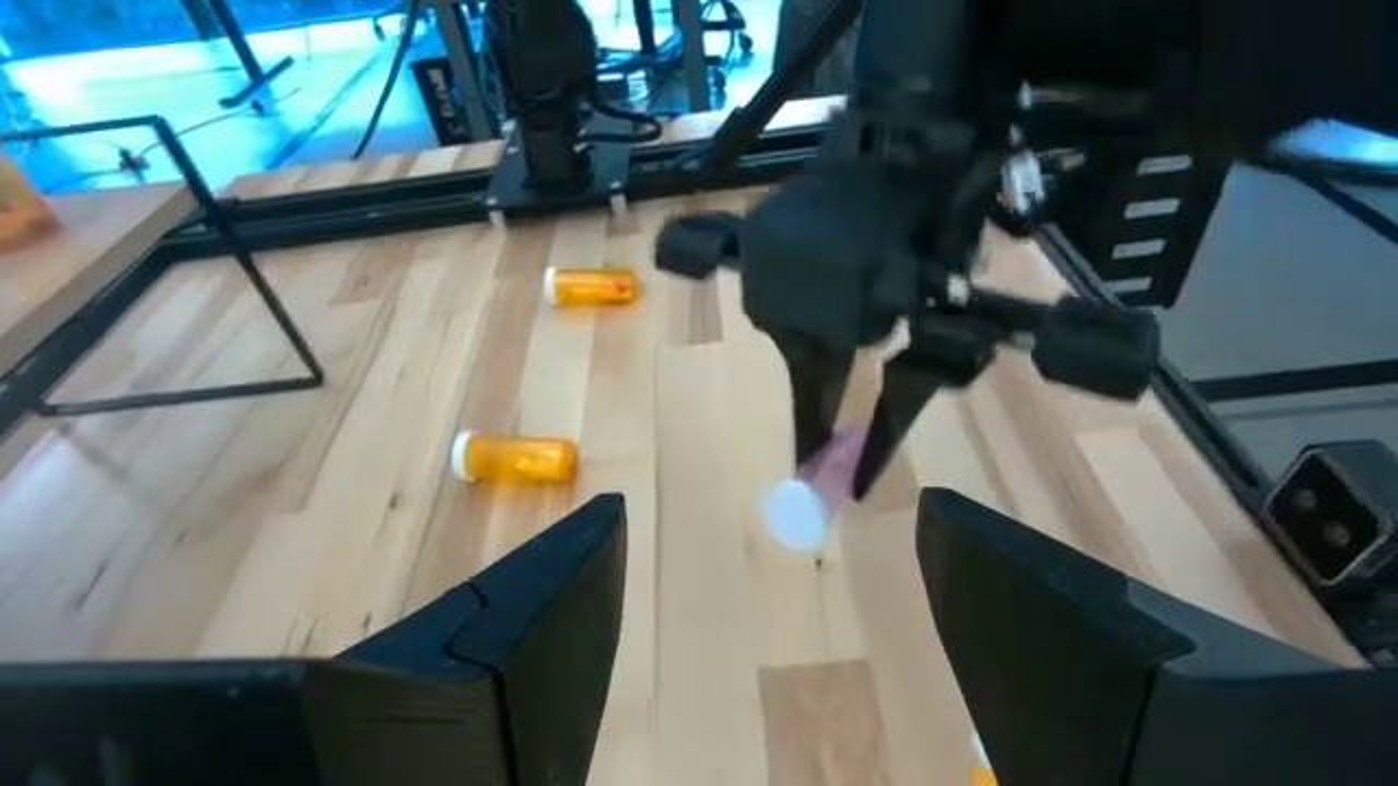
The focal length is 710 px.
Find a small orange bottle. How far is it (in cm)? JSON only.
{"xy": [496, 459], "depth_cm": 38.1}
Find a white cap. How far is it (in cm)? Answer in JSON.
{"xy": [794, 505], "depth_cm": 29.0}
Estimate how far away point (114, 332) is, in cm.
55.7
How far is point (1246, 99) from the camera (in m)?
0.17
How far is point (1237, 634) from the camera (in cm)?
6.2
